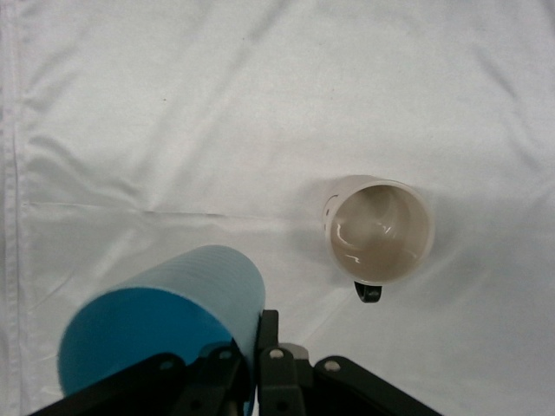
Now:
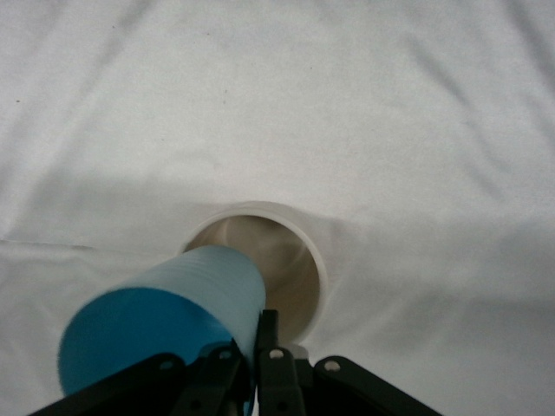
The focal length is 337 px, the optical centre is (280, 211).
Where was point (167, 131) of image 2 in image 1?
[286, 121]
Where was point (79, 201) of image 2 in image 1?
[213, 178]
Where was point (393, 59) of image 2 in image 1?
[462, 64]
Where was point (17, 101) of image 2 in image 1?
[163, 100]
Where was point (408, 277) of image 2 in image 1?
[466, 229]
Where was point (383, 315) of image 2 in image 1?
[447, 258]
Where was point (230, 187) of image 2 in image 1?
[334, 165]
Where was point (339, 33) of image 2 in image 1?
[422, 44]
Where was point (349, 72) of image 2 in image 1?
[428, 74]
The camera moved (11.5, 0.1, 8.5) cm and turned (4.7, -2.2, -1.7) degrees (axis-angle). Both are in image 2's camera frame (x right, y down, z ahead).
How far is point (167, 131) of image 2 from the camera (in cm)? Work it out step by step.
Same point in image 1: (286, 121)
Lens distortion: small
Without the rotation = (286, 121) rotated by (-4.7, 2.2, 1.7) degrees = (301, 150)
Disparity in x = 301 - 167 = 134 px
Pixels from centre = 301 - 280 = 21 px
Depth = (focal length × move right - pixels from centre × move ahead) / disparity = (337 × 11.5 - 21 × 8.5) / 134 = (3875.5 - 178.5) / 134 = 3697 / 134 = 27.6 cm
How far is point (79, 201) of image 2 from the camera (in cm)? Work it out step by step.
Same point in image 1: (213, 178)
Lens distortion: small
Without the rotation = (213, 178) rotated by (-4.7, 2.2, 1.7) degrees = (227, 204)
Disparity in x = 227 - 79 = 148 px
Pixels from centre = 227 - 280 = -53 px
Depth = (focal length × move right - pixels from centre × move ahead) / disparity = (337 × 11.5 - (-53) × 8.5) / 148 = (3875.5 - (-450.5)) / 148 = 4326 / 148 = 29.2 cm
